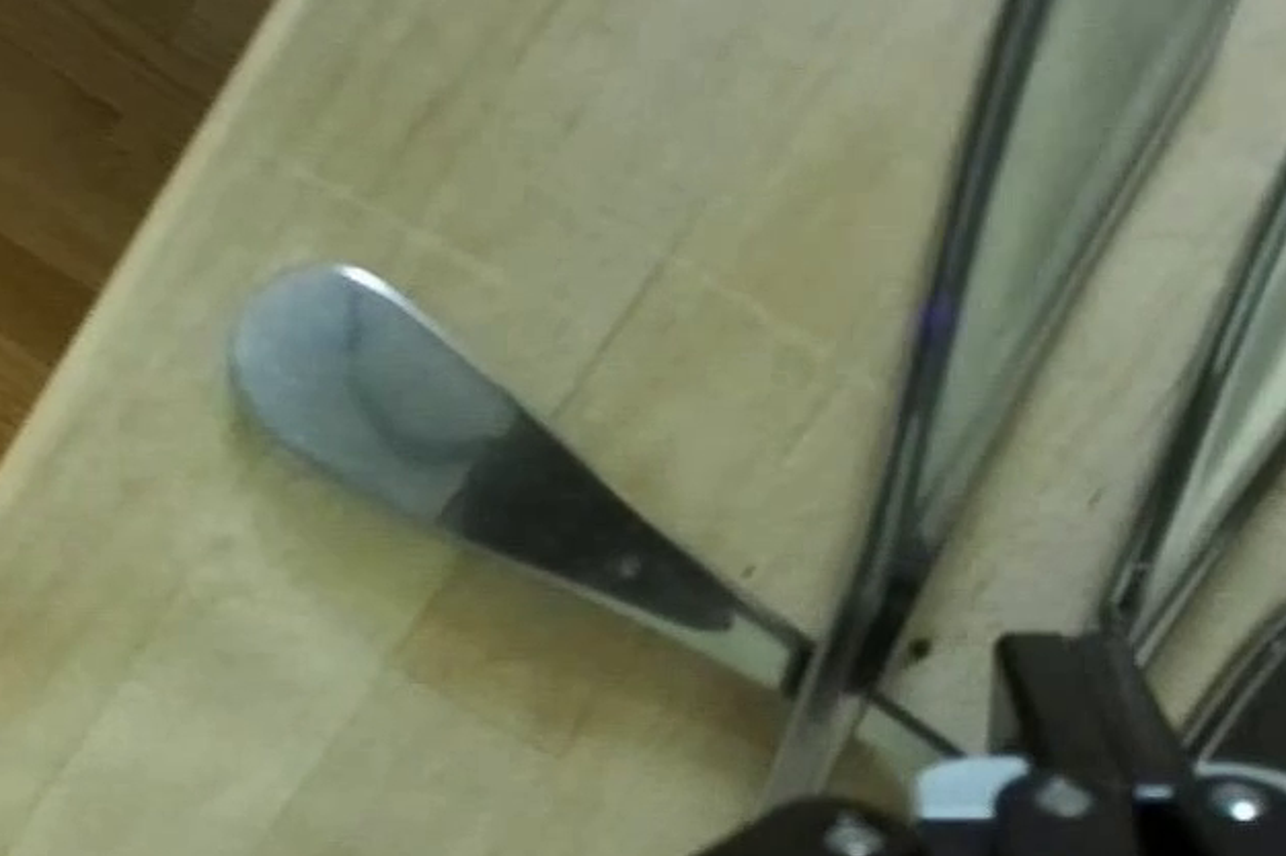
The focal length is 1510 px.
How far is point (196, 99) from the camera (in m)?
0.982
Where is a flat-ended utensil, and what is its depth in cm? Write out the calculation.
Position in the image: (354, 382)
Endpoints: (249, 302), (779, 690)
Size in pixels = sqrt((779 - 249)^2 + (690 - 302)^2) = 657 px
Actual size: about 7.2 cm
Distance = focal length * actual size / size in pixels = 1510 * 7.2 / 657 = 16.5 cm
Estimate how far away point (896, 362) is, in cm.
16.6
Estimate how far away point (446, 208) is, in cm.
15.4
